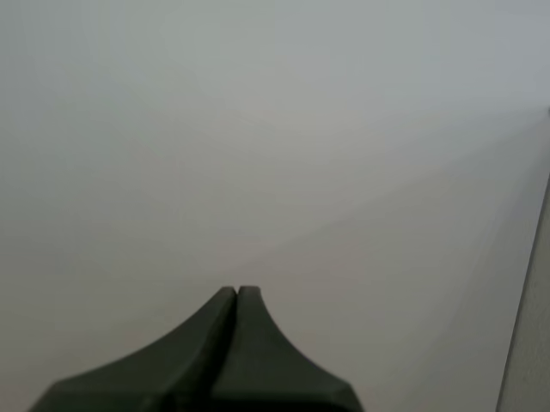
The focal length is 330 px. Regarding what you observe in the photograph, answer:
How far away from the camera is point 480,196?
47.5 cm

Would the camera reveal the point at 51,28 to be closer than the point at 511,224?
Yes

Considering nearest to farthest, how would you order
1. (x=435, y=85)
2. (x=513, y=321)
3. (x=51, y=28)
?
(x=51, y=28)
(x=435, y=85)
(x=513, y=321)

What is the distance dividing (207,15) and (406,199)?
0.355 metres

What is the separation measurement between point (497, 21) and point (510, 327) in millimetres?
440

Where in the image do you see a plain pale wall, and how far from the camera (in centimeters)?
(259, 129), 43.0 centimeters

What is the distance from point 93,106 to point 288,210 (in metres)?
0.278

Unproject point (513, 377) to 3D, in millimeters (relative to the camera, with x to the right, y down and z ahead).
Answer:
(347, 247, 484)

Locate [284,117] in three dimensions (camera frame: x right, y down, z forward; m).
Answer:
(0.010, -0.120, 0.433)

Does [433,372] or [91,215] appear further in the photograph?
[433,372]

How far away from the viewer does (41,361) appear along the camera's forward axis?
1.393 feet

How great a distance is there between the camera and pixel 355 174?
0.453 meters

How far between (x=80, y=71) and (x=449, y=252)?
0.544 m

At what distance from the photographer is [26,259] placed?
1.362 feet

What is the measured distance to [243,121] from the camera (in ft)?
1.399

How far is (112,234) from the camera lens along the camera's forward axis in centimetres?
42.4

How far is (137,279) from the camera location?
1.414 feet

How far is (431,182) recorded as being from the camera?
46.5 centimetres
